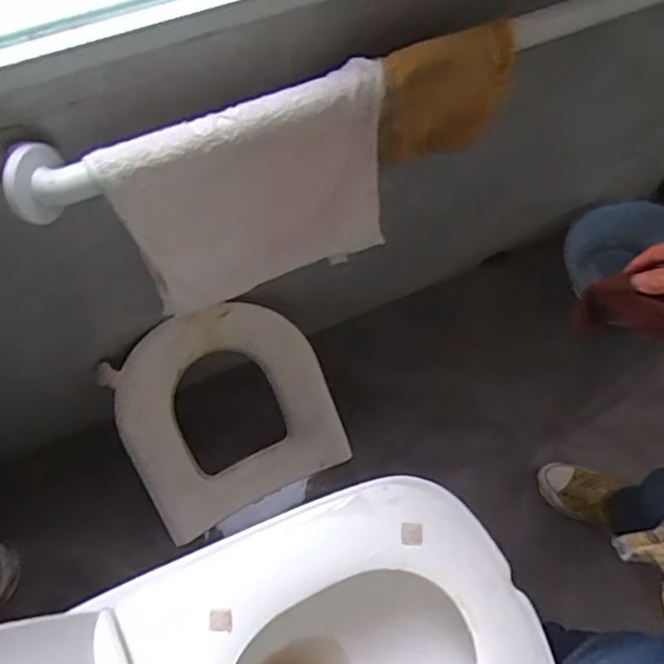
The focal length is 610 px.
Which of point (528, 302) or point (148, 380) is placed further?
point (528, 302)

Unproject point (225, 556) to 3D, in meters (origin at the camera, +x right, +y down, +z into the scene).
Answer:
(-0.135, 0.285, 0.771)

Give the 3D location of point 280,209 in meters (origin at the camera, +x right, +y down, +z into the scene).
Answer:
(-0.068, -0.161, 0.795)

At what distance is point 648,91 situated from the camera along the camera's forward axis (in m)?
1.134

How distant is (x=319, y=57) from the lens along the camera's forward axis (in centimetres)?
71.8

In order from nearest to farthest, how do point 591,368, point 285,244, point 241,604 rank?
point 241,604 → point 285,244 → point 591,368

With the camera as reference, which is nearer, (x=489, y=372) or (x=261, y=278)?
(x=261, y=278)

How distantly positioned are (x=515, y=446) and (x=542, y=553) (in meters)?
0.234

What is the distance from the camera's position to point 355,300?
4.483ft

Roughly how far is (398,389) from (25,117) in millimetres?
981

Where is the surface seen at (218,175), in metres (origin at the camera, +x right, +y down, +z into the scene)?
(-0.123, -0.170, 0.662)

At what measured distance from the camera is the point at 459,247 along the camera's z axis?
4.511ft

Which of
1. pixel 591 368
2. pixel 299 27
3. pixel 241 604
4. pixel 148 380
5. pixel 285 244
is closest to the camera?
pixel 299 27

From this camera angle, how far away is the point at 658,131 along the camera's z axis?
4.343 feet

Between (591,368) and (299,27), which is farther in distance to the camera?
(591,368)

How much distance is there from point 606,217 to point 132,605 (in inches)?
52.99

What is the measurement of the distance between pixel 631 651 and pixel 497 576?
0.182 metres

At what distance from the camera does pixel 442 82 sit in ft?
2.174

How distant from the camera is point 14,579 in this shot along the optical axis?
117.7 centimetres

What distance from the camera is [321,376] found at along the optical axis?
48.20 inches

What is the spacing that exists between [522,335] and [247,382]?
0.671m

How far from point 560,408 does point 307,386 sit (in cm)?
61.1

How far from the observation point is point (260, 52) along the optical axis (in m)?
0.670
